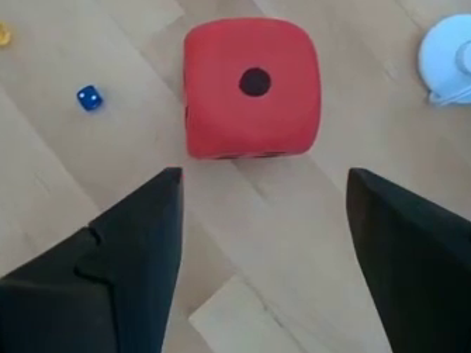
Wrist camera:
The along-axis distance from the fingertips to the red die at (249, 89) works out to 15 centimetres.
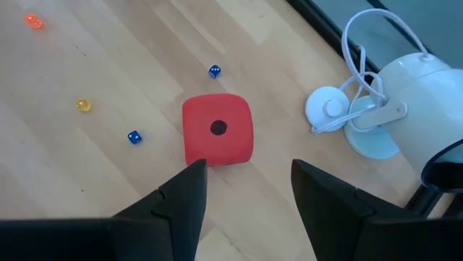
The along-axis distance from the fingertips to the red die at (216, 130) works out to 15 centimetres.
